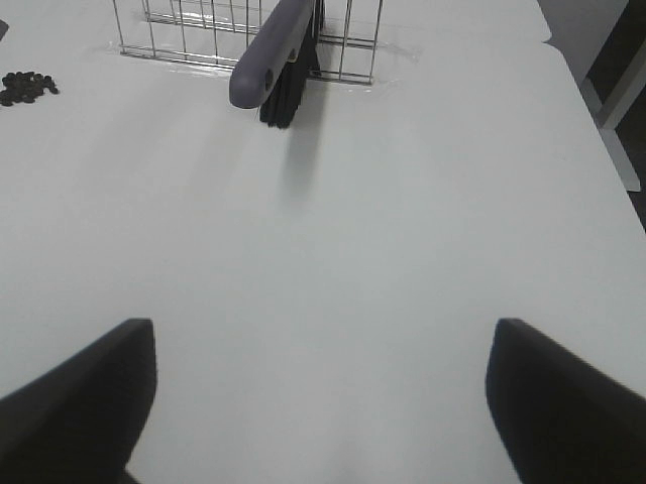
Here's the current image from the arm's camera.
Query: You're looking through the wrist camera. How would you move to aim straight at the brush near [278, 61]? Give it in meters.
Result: 0.029 to the left, 0.051 up
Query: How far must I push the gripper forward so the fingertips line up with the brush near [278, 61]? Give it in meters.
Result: 0.312
